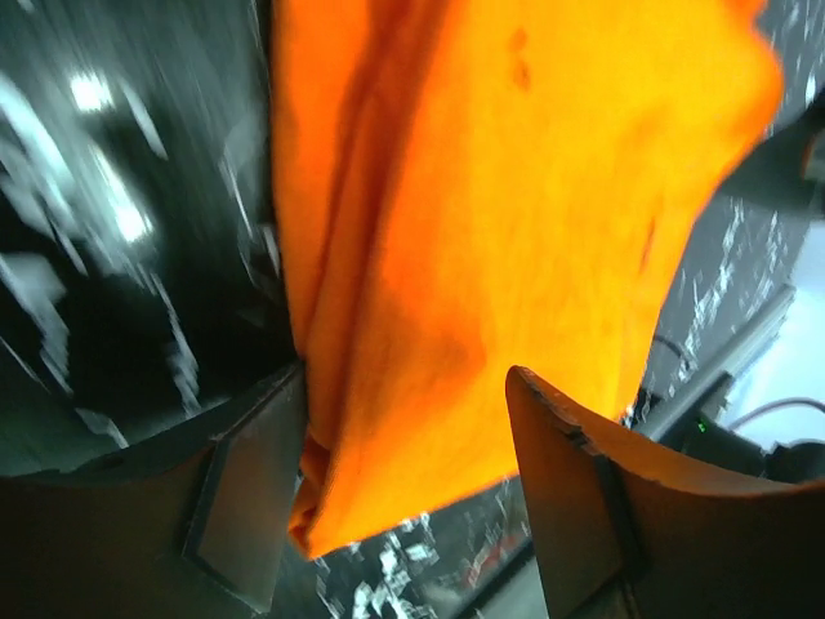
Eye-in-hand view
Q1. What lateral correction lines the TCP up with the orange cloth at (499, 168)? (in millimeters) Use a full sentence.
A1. The arm's lateral step to align the jaws with the orange cloth at (499, 168) is 25 millimeters right.

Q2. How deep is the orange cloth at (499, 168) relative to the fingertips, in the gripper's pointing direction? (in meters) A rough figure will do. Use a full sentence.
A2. In the gripper's forward direction, the gap from the tips to the orange cloth at (499, 168) measures 0.04 meters.

